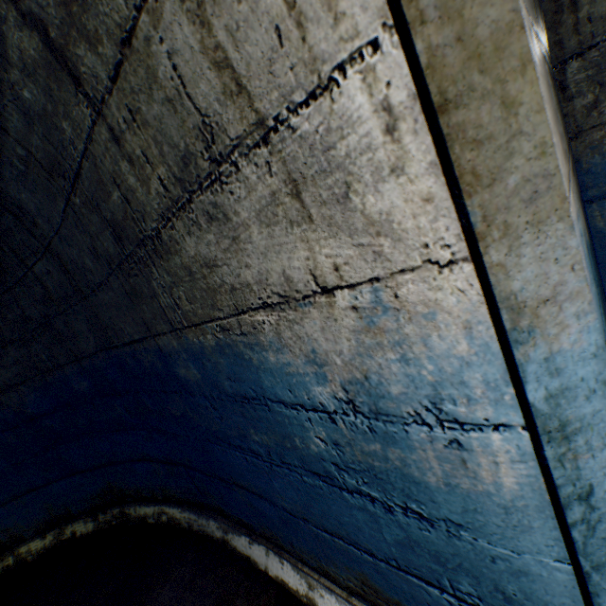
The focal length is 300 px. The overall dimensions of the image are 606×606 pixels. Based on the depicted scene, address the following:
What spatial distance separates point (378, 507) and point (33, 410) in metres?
3.22

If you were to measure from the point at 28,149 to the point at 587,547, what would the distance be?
6.62 feet

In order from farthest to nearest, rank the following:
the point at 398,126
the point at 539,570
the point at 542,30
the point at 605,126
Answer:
1. the point at 605,126
2. the point at 542,30
3. the point at 539,570
4. the point at 398,126

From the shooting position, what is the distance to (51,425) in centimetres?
274

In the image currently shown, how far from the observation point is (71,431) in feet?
8.89

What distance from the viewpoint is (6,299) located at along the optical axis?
2.31m

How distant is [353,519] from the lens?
1.05m

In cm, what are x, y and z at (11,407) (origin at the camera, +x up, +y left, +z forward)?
(-94, 263, 274)

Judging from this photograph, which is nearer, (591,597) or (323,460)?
(591,597)

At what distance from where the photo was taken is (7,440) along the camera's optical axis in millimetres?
2822

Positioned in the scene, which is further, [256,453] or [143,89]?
[256,453]

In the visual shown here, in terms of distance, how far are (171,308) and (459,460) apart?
1.05m

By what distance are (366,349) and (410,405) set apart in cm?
15

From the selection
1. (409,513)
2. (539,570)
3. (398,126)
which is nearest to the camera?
(398,126)

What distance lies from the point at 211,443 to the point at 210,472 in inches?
14.8

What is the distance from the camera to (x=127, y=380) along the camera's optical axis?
202 cm

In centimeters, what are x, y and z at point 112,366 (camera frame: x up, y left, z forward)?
(-43, 129, 205)

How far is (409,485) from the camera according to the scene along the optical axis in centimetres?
78

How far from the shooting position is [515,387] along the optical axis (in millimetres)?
515

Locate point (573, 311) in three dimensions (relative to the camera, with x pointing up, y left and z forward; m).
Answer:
(-0.01, -0.42, 0.47)

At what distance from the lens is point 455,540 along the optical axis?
768 millimetres

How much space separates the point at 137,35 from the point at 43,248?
1.63 meters

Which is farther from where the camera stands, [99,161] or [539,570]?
[99,161]
